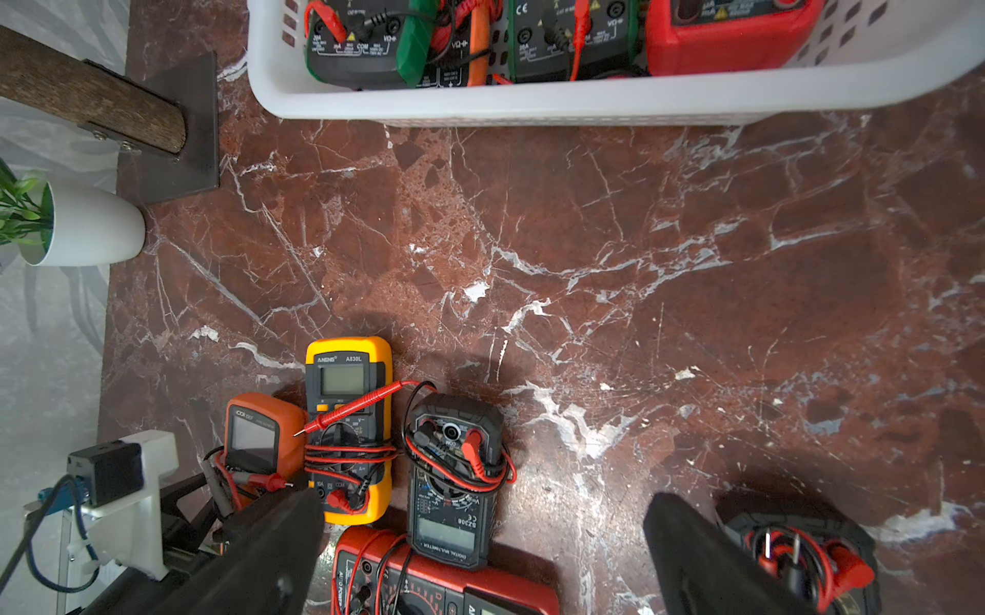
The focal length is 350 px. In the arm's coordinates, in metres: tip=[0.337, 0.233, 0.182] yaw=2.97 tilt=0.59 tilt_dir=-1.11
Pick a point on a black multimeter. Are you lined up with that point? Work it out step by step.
Black multimeter: at (449, 513)
Where the gripper would land: (570, 384)
Offset right in the picture ≈ -0.082 m
Offset up in the picture ≈ -0.089 m
Picture right, in the arm's axes = (cos(yaw), sin(yaw)) = (cos(2.97), sin(2.97)) = (-0.985, 0.171)
Picture up, in the arm's axes = (-sin(yaw), cos(yaw)) = (-0.171, -0.985)
Move = offset right × picture right + offset up × picture up = -0.082 × (-0.985, 0.171) + (-0.089) × (-0.171, -0.985) = (0.096, 0.074) m
Target = tip + move = (0.337, 0.233) + (0.096, 0.074) = (0.433, 0.307) m
Distance to move = √(0.096² + 0.074²) = 0.121 m
Lined up (within 0.02 m)? 0.121 ≥ 0.02, so no
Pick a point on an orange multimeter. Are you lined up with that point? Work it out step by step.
Orange multimeter: at (264, 421)
Where the gripper would land: (570, 384)
Offset right in the picture ≈ -0.260 m
Offset up in the picture ≈ -0.044 m
Picture right, in the arm's axes = (cos(yaw), sin(yaw)) = (cos(2.97), sin(2.97)) = (-0.985, 0.171)
Picture up, in the arm's axes = (-sin(yaw), cos(yaw)) = (-0.171, -0.985)
Move = offset right × picture right + offset up × picture up = -0.260 × (-0.985, 0.171) + (-0.044) × (-0.171, -0.985) = (0.264, -0.001) m
Target = tip + move = (0.337, 0.233) + (0.264, -0.001) = (0.601, 0.232) m
Distance to move = √(0.264² + (-0.001)²) = 0.264 m
Lined up (within 0.02 m)? 0.264 ≥ 0.02, so no
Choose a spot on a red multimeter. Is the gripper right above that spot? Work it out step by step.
Red multimeter: at (703, 35)
Where the gripper would land: (570, 384)
Offset right in the picture ≈ 0.071 m
Offset up in the picture ≈ 0.178 m
Picture right, in the arm's axes = (cos(yaw), sin(yaw)) = (cos(2.97), sin(2.97)) = (-0.985, 0.171)
Picture up, in the arm's axes = (-sin(yaw), cos(yaw)) = (-0.171, -0.985)
Move = offset right × picture right + offset up × picture up = 0.071 × (-0.985, 0.171) + 0.178 × (-0.171, -0.985) = (-0.100, -0.163) m
Target = tip + move = (0.337, 0.233) + (-0.100, -0.163) = (0.237, 0.070) m
Distance to move = √((-0.100)² + (-0.163)²) = 0.191 m
Lined up (within 0.02 m)? 0.191 ≥ 0.02, so no
